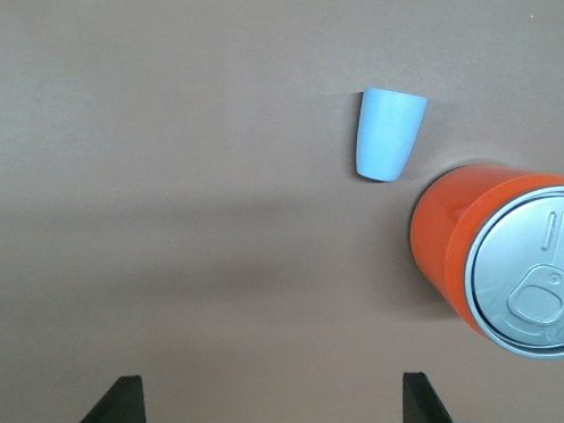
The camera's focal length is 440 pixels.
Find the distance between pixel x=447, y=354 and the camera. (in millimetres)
roughly 628 mm
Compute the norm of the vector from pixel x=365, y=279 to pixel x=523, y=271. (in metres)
roughly 0.233 m
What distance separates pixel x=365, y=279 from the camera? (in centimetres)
roughly 61.9 cm
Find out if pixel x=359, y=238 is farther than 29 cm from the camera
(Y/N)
Y
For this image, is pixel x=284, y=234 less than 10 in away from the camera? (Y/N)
N
